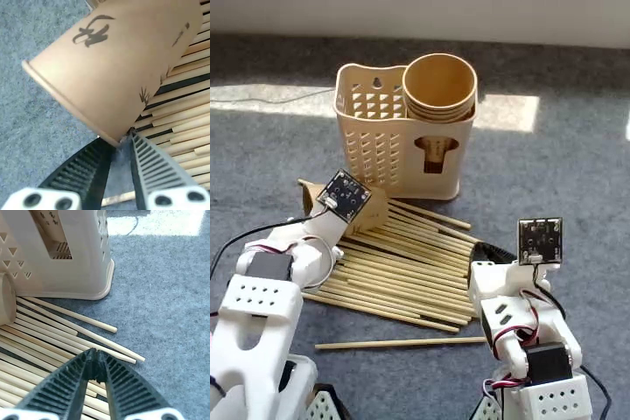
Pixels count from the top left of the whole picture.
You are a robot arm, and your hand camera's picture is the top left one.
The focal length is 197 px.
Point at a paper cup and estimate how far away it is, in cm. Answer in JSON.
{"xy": [113, 65], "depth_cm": 9.5}
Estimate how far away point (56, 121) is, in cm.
18.7
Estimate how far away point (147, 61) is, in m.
0.10
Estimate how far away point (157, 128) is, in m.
0.16
